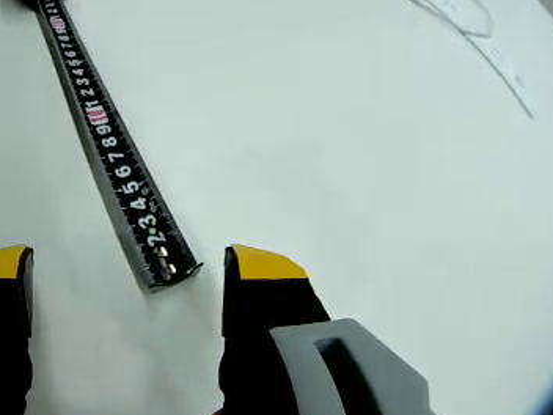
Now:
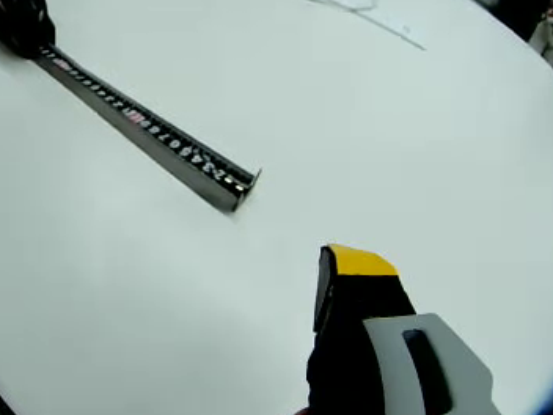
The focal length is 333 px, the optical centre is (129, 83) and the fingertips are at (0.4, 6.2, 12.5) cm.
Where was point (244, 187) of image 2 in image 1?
[177, 271]
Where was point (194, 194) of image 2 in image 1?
[120, 246]
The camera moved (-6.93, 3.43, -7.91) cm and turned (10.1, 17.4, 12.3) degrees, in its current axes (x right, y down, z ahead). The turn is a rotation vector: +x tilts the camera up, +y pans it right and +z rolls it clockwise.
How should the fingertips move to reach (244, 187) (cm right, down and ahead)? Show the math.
Match in image 1: (177, 271)
Lens distortion: large, but it mostly cancels out here
With the camera's turn undone = (177, 271) rotated by (-10.1, -17.4, -12.3) degrees = (126, 348)
Disparity in y = 348 - 187 = 161 px
Pixels from centre = 348 - 83 = 265 px
Depth = (focal length * move down - pixels from centre * move ahead) / disparity = (333 * 3.43 - 265 * (-7.91)) / 161 = (1142.19 - (-2096.15)) / 161 = 3238.34 / 161 = 20.1 cm
Right of the camera ≈ 7.5 cm
Down from the camera ≈ 6.8 cm
Offset = (right, down, depth) - fingertips = (7.5, 6.8, 20.1) - (0.4, 6.2, 12.5) = (7.1, 0.6, 7.6) cm
Is that point where the fingertips would close? no
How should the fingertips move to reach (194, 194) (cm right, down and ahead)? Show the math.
Match in image 1: (120, 246)
Lens distortion: large, but it mostly cancels out here
With the camera's turn undone = (120, 246) rotated by (-10.1, -17.4, -12.3) degrees = (57, 345)
Disparity in y = 345 - 194 = 151 px
Pixels from centre = 345 - 83 = 262 px
Depth = (focal length * move down - pixels from centre * move ahead) / disparity = (333 * 3.43 - 262 * (-7.91)) / 151 = (1142.19 - (-2072.42)) / 151 = 3214.61 / 151 = 21.3 cm
Right of the camera ≈ 4.4 cm
Down from the camera ≈ 7.4 cm
Offset = (right, down, depth) - fingertips = (4.4, 7.4, 21.3) - (0.4, 6.2, 12.5) = (4.0, 1.2, 8.8) cm
Is that point where the fingertips would close? no
